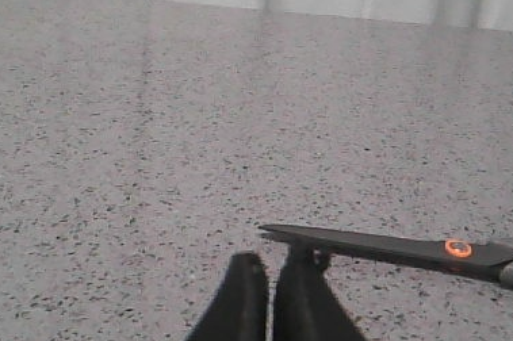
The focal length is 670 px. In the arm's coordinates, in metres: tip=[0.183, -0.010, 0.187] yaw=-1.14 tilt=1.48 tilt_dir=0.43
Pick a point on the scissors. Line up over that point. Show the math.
Scissors: at (490, 259)
Going straight down, the gripper lands: below the image
Gap right in the image ~ 0.098 m
Gap up in the image ~ 0.127 m
Image right, in the arm's axes = (cos(yaw), sin(yaw)) = (cos(-1.14), sin(-1.14)) = (0.418, -0.909)
Image up, in the arm's axes = (-sin(yaw), cos(yaw)) = (0.909, 0.418)
Move = gap right * image right + gap up * image up = 0.098 * (0.418, -0.909) + 0.127 * (0.909, 0.418) = (0.156, -0.036) m
New position = tip + move = (0.183, -0.010) + (0.156, -0.036) = (0.339, -0.046) m
Distance to move = sqrt(0.156**2 + (-0.036)**2) = 0.160 m
Lined up before the move (within 0.02 m)? 0.160 >= 0.02, so no
